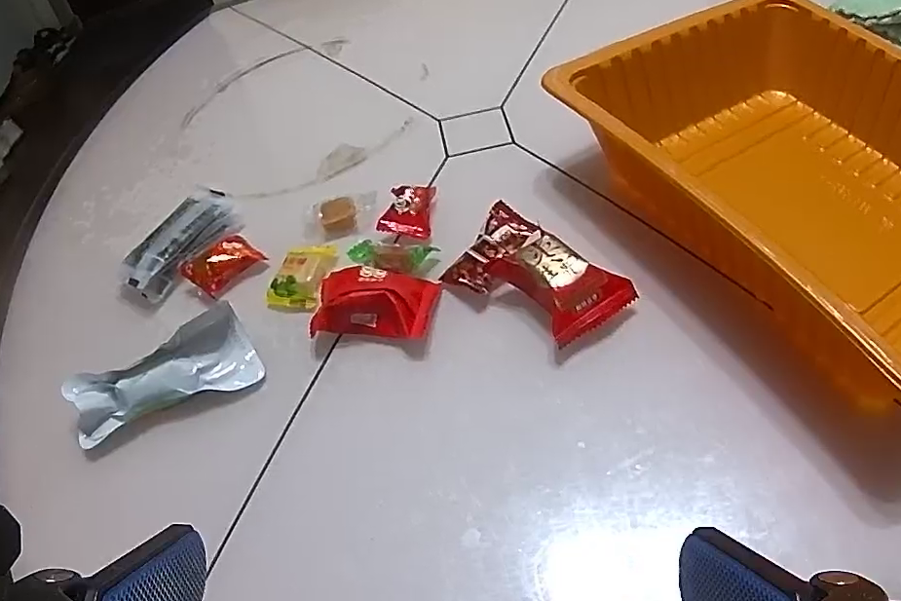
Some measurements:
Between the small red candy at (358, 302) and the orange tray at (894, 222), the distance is 12 in.
